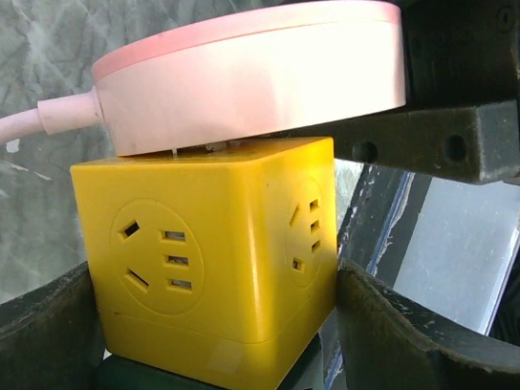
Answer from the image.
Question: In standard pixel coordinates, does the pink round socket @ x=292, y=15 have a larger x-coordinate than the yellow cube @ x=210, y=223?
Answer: yes

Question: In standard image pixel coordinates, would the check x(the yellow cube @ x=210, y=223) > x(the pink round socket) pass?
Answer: no

